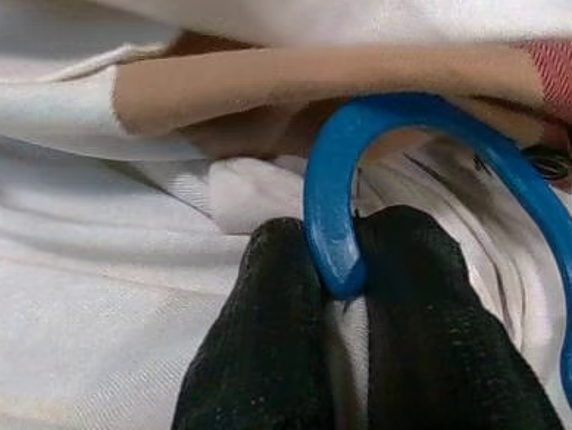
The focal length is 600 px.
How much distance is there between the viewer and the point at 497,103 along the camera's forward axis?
9.8 cm

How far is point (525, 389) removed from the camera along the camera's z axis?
0.206ft

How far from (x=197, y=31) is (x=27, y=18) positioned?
28mm

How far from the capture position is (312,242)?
0.291 feet

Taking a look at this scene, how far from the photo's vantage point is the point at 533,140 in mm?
105

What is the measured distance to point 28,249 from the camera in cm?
12.0

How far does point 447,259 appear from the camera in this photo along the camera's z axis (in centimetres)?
8.0

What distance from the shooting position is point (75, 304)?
0.113 meters

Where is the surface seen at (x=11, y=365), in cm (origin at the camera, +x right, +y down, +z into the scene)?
(-4.9, 2.7, 10.7)

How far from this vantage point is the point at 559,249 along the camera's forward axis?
110mm

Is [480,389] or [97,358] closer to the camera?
[480,389]

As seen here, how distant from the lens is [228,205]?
0.365 feet

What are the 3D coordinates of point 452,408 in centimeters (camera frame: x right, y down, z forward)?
(1.7, 2.0, 6.2)

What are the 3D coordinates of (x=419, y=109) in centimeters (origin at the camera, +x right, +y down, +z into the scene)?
(2.3, -1.8, 9.9)

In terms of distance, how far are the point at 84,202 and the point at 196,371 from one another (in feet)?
0.206

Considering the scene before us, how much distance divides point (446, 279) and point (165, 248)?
0.061 meters

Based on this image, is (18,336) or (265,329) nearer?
(265,329)

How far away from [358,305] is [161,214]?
50mm

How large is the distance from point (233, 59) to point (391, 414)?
5.5 cm

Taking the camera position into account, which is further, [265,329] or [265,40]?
[265,40]
